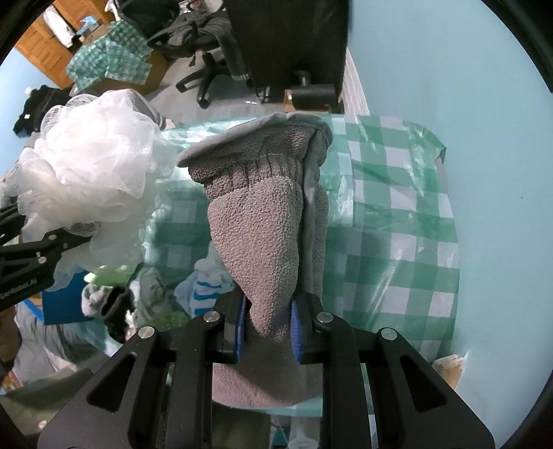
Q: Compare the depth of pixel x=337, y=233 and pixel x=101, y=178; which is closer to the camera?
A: pixel x=101, y=178
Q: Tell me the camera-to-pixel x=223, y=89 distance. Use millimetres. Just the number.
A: 1210
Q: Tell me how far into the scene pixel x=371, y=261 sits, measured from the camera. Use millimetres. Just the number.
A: 207
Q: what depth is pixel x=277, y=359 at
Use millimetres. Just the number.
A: 95
